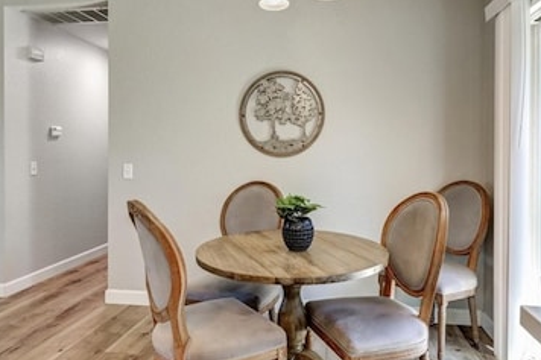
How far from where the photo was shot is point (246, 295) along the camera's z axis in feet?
8.13

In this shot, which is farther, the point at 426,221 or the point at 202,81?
the point at 202,81

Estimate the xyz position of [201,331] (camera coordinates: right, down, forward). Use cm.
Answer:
(-30, 64, 186)

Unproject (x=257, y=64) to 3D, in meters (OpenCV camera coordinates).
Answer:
(-0.10, -0.92, 3.30)

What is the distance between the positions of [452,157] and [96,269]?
373 centimetres

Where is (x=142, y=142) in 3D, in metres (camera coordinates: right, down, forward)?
(-1.05, -0.32, 3.46)

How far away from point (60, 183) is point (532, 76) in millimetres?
4267

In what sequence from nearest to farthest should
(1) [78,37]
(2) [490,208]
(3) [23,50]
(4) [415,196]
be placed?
(4) [415,196] → (2) [490,208] → (3) [23,50] → (1) [78,37]

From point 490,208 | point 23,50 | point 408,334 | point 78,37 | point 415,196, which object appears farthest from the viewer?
point 78,37

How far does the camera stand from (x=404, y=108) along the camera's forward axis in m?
3.23

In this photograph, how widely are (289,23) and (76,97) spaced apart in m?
2.72

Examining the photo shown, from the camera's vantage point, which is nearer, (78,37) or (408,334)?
(408,334)

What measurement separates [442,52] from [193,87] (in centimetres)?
194

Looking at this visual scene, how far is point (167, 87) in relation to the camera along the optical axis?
3401 millimetres

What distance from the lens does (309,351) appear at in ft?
7.52

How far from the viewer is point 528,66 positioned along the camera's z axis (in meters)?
2.46

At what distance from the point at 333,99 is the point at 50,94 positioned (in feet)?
9.47

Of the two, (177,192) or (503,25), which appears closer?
(503,25)

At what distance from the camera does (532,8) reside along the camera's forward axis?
243 cm

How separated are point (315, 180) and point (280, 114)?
57cm

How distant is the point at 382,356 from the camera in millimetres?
1901

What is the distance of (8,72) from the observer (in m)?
3.64

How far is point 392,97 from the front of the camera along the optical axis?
3.23 metres
